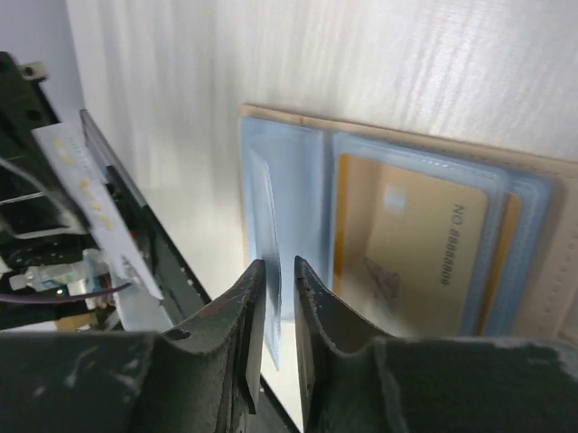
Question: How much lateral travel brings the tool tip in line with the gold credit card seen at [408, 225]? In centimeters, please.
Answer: 4.2 to the right

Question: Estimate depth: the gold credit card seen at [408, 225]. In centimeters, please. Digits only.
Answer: 11.3

